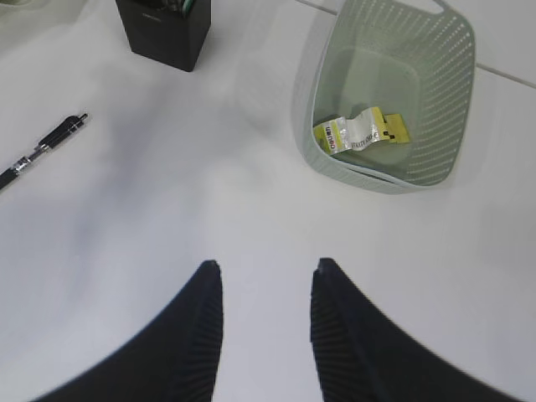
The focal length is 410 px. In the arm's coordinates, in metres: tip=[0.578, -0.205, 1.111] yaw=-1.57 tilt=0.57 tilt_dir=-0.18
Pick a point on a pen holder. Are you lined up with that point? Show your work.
Pen holder: at (163, 29)
Going straight down, the gripper lands at: (226, 250)
Error right in the picture ≈ -0.064 m
Error up in the picture ≈ 0.220 m
Picture right, in the arm's axes = (cos(yaw), sin(yaw)) = (cos(-1.57), sin(-1.57)) = (0.001, -1.000)
Picture up, in the arm's axes = (-sin(yaw), cos(yaw)) = (1.000, 0.001)
Move = error right * picture right + error up * picture up = -0.064 * (0.001, -1.000) + 0.220 * (1.000, 0.001) = (0.220, 0.064) m
Goal = tip + move = (0.578, -0.205) + (0.220, 0.064) = (0.798, -0.141) m
Distance to move = sqrt(0.220^2 + 0.064^2) = 0.229 m
Lined up (within 0.02 m)? 0.229 >= 0.02, so no
